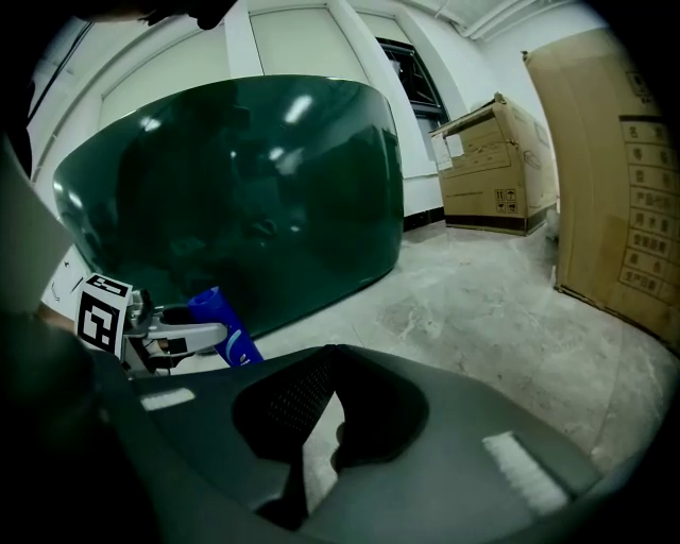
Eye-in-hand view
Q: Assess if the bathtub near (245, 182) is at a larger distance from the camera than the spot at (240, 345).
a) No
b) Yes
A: b
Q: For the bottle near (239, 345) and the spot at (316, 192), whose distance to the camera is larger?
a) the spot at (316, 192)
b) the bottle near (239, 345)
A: a
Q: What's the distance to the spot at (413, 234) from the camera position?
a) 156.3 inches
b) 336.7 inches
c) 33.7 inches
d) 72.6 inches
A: c
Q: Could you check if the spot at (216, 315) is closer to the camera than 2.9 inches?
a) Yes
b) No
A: b
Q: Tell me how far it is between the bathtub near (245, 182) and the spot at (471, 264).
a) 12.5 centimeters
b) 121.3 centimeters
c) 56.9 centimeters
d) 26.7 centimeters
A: c
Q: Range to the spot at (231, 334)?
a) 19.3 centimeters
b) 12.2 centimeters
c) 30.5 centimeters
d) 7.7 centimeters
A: a
